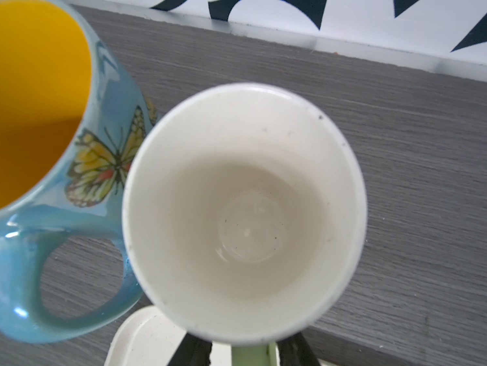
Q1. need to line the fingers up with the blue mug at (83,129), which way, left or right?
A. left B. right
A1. A. left

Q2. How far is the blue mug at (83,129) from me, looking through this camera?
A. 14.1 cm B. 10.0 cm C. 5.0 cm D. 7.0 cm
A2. D. 7.0 cm

